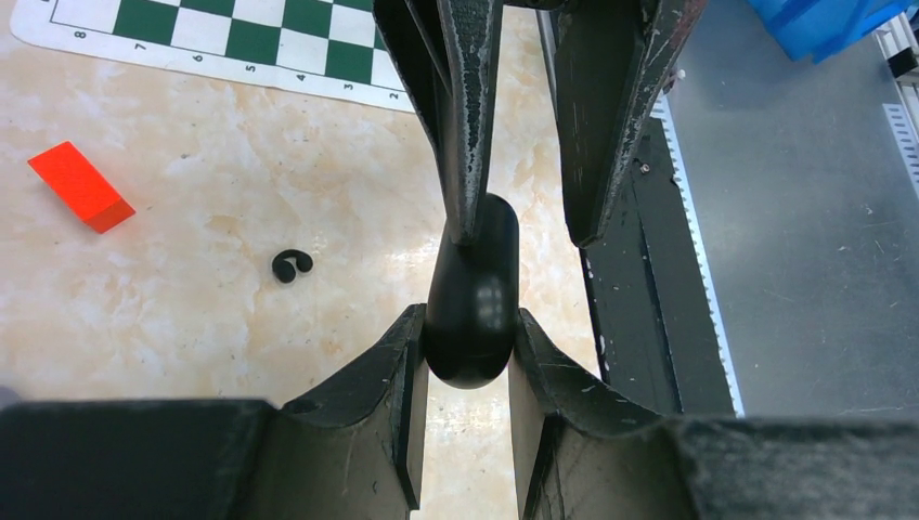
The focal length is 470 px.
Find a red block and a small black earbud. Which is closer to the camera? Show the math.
Red block: at (62, 167), depth ≈ 28.1 cm
Small black earbud: at (282, 270), depth ≈ 32.1 cm
Depths: 28.1 < 32.1
Closer to the camera: red block
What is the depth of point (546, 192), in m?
0.412
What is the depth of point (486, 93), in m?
0.101
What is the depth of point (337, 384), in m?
0.085
